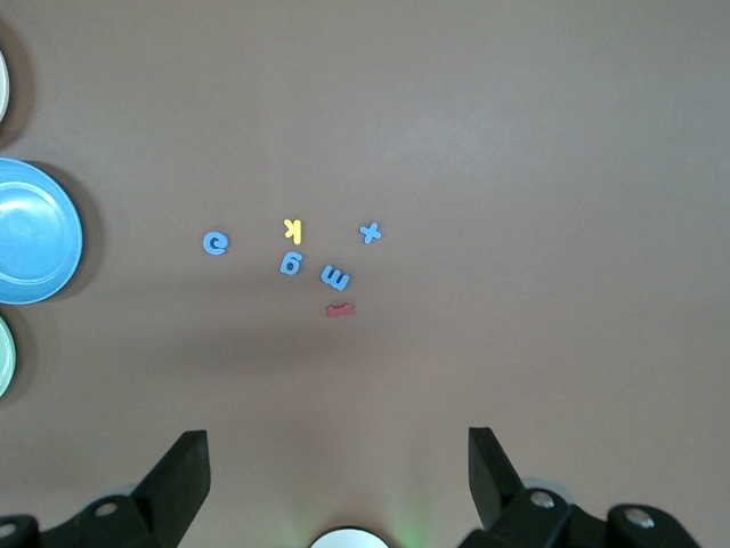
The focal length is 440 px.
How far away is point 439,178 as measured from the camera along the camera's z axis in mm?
601

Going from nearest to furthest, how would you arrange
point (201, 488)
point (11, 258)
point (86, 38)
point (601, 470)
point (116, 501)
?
1. point (116, 501)
2. point (201, 488)
3. point (86, 38)
4. point (11, 258)
5. point (601, 470)

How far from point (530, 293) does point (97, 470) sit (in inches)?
28.12

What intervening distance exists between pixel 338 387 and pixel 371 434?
90 millimetres

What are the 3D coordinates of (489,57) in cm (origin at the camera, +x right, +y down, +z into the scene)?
(16.0, -28.5, 57.3)

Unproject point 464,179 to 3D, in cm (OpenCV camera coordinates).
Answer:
(13.3, -13.1, 60.1)

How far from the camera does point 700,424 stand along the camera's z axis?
661mm

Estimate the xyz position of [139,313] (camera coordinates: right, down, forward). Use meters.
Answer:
(-0.331, 0.055, 0.638)

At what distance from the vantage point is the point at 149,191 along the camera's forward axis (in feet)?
1.991

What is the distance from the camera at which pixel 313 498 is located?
68.8cm

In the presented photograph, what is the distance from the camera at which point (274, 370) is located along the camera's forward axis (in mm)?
651

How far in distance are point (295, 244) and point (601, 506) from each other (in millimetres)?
623

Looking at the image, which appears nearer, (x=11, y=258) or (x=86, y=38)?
(x=86, y=38)

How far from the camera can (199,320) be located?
63.9cm

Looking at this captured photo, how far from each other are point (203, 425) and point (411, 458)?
12.62 inches

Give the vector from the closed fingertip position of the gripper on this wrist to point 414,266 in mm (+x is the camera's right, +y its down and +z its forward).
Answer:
(77, -73, 459)

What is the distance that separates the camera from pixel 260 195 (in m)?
0.607

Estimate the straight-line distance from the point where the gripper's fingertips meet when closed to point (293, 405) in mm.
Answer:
525

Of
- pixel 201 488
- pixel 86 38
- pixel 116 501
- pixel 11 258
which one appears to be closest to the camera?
pixel 116 501

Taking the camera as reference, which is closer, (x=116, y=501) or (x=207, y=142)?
(x=116, y=501)

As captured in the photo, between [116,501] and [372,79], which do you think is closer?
[116,501]

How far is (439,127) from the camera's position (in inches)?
23.17

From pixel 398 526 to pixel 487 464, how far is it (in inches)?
26.39

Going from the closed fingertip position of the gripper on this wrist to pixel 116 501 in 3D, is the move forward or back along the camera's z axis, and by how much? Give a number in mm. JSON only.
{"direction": "back", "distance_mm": 58}

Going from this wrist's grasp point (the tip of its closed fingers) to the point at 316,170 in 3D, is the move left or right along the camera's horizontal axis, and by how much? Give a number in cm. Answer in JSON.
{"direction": "left", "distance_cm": 5.8}

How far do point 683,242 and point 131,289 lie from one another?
786 mm

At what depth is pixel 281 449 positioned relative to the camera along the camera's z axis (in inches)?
26.52
